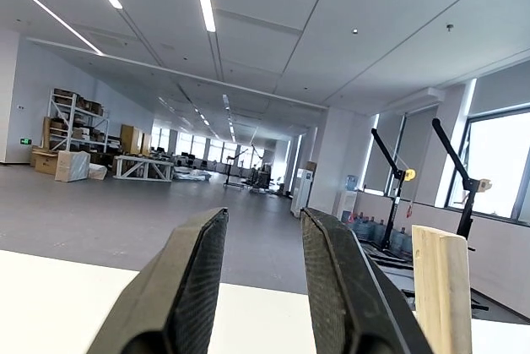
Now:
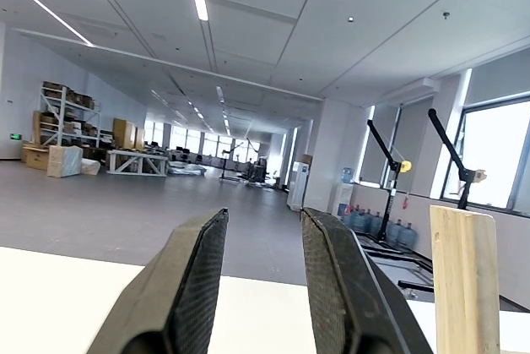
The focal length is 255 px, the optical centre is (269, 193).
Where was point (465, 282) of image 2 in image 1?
[440, 297]
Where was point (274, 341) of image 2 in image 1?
[272, 348]
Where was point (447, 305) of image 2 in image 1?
[426, 317]
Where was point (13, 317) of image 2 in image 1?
[27, 320]
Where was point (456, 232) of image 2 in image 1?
[433, 251]
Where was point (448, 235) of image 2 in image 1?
[427, 253]
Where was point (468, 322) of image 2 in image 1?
[443, 333]
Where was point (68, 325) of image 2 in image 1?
[79, 329]
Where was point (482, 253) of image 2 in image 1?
[455, 270]
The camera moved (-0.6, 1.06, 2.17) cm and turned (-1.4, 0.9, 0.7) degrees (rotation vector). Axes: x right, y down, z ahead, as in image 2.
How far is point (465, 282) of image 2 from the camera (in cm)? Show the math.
In image 1: (440, 297)
Lens distortion: small
Corrected for the turn = (440, 297) rotated by (1.4, -0.9, -0.7) degrees = (434, 287)
Shift in x = 434 − 465 = -31 px
Pixels from centre = 434 − 269 = 165 px
Depth = (focal length × move right − pixels from centre × move ahead) / shift = (255 × (-0.6) − 165 × 2.17) / (-31) = (-153 − 358.05) / (-31) = -511.05 / (-31) = 16.5 cm
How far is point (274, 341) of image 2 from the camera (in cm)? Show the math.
In image 1: (272, 348)
Lens distortion: small
Corrected for the turn = (272, 348) rotated by (1.4, -0.9, -0.7) degrees = (270, 340)
Shift in x = 270 − 274 = -4 px, too small to triangulate
Depth by eye ≈ 36.2 cm
